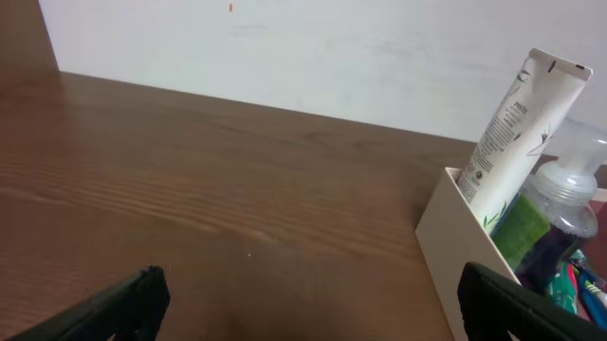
Operator: Wrist camera view: which way, up or down, to aim the gripper at the white tube at [544, 90]?
Robot: up
Operator: What direction, left or right, puts the gripper in line with the white tube at [544, 90]?
Robot: right
Operator: Quick one: depth of the white tube at [544, 90] in centimetres? Just the number.
Robot: 22.5
